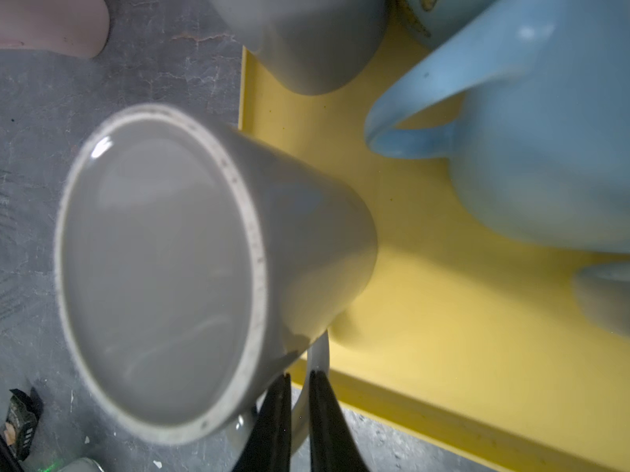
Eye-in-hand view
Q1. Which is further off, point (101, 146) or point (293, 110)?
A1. Point (293, 110)

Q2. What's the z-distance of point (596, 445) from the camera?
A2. 12.0 centimeters

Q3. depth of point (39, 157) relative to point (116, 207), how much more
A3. 23.1 centimeters

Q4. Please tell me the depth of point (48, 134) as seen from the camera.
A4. 28.7 centimeters

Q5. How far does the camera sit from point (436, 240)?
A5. 14.0 centimeters

